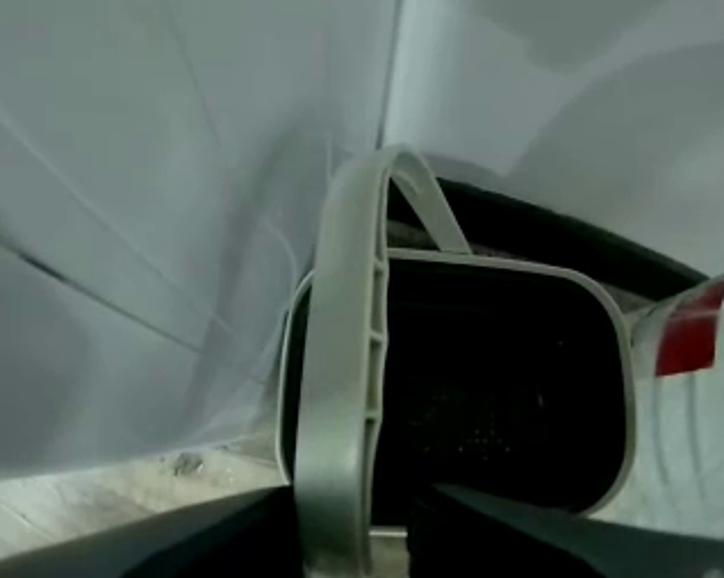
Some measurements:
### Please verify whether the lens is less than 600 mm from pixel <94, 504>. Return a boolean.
True

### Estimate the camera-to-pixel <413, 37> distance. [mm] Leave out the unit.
214

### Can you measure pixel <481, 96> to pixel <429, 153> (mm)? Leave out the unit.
77

